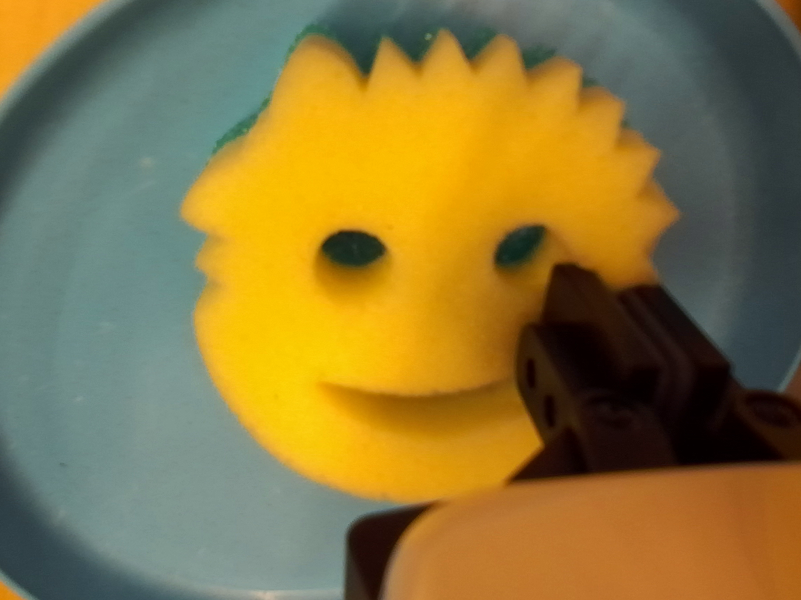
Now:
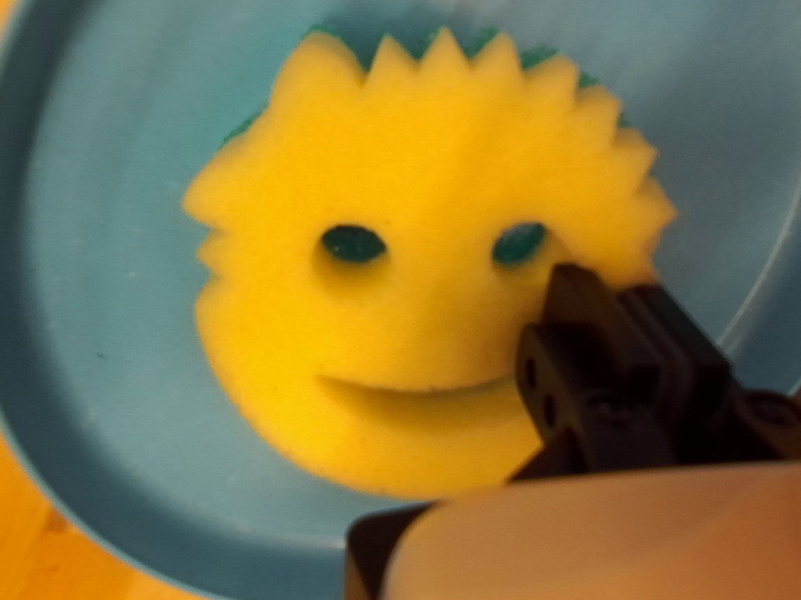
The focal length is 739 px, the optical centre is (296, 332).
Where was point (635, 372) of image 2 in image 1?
on the gripper
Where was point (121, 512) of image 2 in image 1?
[96, 594]
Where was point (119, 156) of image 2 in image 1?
[52, 306]
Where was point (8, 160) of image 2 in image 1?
out of view
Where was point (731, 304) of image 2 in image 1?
hidden
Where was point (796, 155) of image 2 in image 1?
[720, 236]
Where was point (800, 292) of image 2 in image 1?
[738, 358]
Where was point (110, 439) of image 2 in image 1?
[81, 530]
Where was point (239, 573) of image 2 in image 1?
out of view
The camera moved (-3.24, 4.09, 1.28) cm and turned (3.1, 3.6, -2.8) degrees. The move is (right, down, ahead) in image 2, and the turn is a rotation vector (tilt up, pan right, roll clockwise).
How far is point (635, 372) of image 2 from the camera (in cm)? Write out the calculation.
In image 1: it moves with the camera, so can't triangulate
Estimated depth ≈ 11.6 cm
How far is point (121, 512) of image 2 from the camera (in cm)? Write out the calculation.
In image 1: (96, 594)
Lens distortion: small
With the camera's turn undone = (96, 594) rotated by (-3.1, -3.6, 2.8) degrees = (26, 634)
Disparity in y = 634 - 512 = 122 px
Pixels from centre = 634 - 332 = 302 px
Depth = (focal length · move down - pixels from centre · move ahead) / disparity = (739 · 4.09 - 302 · 1.28) / 122 = (3022.51 - 386.56) / 122 = 2635.95 / 122 = 21.6 cm
